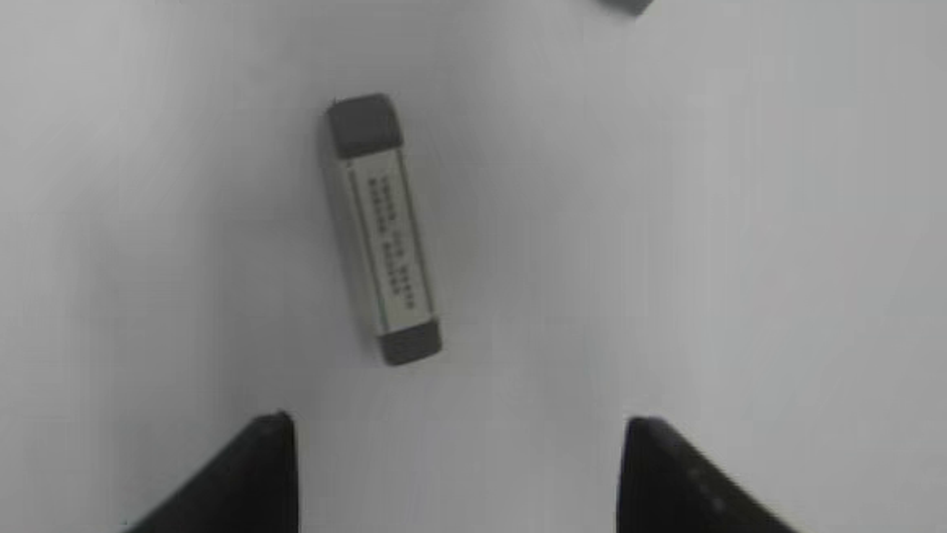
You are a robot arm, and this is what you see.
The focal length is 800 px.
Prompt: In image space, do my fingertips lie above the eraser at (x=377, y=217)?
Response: No

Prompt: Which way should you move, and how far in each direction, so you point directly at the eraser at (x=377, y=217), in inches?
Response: Left: 0.7 in / up: 0.7 in

